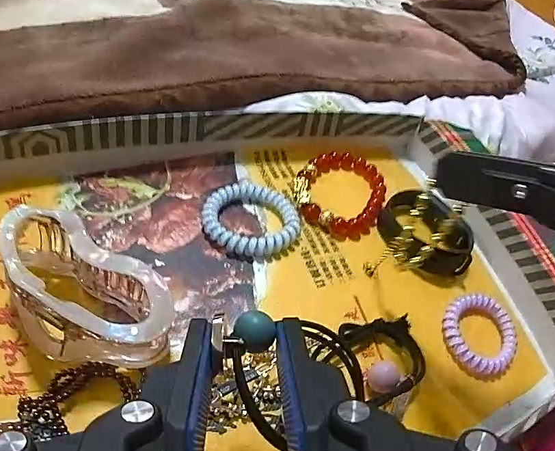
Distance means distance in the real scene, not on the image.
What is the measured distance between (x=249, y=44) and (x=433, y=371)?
0.50 meters

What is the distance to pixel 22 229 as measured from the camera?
163 millimetres

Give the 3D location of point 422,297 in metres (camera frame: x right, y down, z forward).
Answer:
(0.084, 0.041, 0.231)

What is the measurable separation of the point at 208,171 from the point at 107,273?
0.12 m

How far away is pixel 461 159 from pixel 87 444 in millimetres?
150

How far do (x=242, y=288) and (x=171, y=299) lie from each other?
55 mm

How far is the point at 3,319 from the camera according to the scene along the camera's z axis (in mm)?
165

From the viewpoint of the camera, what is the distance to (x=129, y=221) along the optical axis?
0.22 meters

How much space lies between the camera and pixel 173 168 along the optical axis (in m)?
0.26

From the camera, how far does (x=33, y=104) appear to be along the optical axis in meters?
0.33

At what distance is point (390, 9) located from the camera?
877mm

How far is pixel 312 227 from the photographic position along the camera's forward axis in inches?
9.80

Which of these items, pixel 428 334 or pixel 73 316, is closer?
pixel 73 316

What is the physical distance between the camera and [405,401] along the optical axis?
0.18m

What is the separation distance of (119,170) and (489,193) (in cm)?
21.0

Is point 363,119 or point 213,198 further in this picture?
point 363,119

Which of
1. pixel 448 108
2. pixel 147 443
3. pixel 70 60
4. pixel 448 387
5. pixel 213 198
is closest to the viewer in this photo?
pixel 147 443

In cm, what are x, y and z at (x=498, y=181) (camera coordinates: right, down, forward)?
(7.8, -1.5, 13.3)

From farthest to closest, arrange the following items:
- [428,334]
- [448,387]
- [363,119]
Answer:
[363,119] → [428,334] → [448,387]

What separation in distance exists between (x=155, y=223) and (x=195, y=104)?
0.21m

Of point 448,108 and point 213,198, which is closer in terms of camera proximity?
point 213,198

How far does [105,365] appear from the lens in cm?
16.0

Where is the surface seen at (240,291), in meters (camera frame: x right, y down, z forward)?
(-0.018, 0.033, 0.207)
